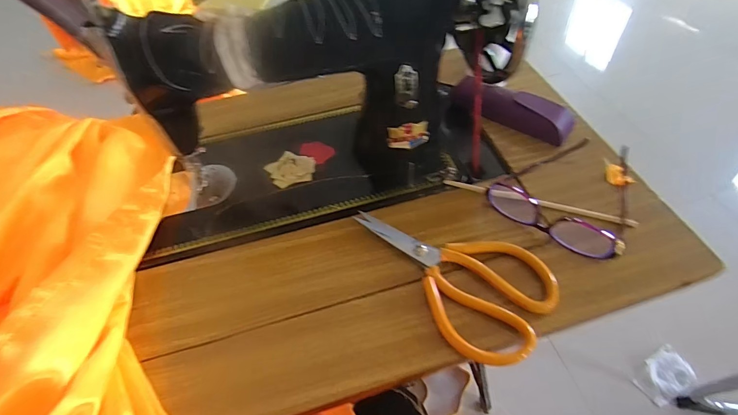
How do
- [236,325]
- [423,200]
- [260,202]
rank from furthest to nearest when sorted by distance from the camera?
[260,202], [423,200], [236,325]

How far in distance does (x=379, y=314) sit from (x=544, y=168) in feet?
0.793

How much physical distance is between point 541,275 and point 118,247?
1.255ft

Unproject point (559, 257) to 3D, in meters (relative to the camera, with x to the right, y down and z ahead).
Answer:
(0.182, 0.047, 0.352)

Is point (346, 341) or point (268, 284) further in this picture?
point (268, 284)

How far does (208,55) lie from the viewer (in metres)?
0.305

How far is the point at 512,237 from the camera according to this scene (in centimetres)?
36.2

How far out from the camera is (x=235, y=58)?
311mm

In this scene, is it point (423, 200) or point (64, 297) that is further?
point (423, 200)

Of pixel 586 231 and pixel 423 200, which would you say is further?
pixel 423 200

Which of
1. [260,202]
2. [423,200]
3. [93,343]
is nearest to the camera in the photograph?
[93,343]

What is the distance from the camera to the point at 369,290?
1.129ft

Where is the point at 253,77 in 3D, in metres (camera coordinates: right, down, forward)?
(-0.097, -0.110, 0.321)

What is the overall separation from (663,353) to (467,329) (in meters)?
0.965

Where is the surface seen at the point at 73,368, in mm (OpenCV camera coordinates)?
(-204, 112, 272)

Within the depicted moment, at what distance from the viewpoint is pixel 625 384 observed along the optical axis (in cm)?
94.8

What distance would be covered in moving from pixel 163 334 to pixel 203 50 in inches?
9.50

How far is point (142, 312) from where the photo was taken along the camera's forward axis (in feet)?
1.145

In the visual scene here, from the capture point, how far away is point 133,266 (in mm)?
352

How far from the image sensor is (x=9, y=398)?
0.245 meters

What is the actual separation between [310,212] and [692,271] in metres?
0.367

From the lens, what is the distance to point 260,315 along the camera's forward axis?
0.340 metres

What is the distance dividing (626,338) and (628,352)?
0.041 metres
